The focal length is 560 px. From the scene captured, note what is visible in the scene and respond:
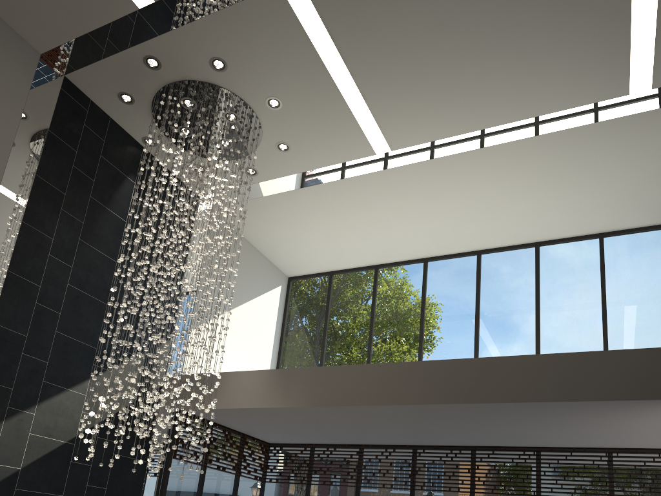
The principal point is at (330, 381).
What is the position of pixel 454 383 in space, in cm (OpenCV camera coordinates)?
(131, 2, 589)

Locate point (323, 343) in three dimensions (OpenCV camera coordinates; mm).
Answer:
(-117, -662, 9570)

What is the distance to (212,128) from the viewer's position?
19.6 feet

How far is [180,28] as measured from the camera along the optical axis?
5.45 meters

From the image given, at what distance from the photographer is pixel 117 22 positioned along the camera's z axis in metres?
5.45

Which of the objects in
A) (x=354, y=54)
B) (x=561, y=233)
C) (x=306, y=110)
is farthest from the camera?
(x=561, y=233)

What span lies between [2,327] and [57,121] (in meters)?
2.41

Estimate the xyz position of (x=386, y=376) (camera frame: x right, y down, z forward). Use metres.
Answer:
(0.64, -0.06, 6.26)

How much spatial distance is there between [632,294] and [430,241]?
117 inches

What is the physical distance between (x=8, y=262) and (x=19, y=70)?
2006mm

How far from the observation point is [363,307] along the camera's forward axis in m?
9.45

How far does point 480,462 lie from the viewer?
25.4 feet

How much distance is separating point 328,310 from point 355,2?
521cm

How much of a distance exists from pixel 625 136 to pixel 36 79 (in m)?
6.41

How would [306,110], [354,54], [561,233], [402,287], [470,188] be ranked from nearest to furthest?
[354,54], [306,110], [470,188], [561,233], [402,287]

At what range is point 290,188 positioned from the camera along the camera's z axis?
7.75 m

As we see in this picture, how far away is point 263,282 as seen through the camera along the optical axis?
31.4 feet

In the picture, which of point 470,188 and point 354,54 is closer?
point 354,54

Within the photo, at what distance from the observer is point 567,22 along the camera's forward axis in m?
4.98

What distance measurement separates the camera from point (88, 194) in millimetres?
6401

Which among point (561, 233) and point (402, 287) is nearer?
point (561, 233)

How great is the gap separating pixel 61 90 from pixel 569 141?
18.7 ft
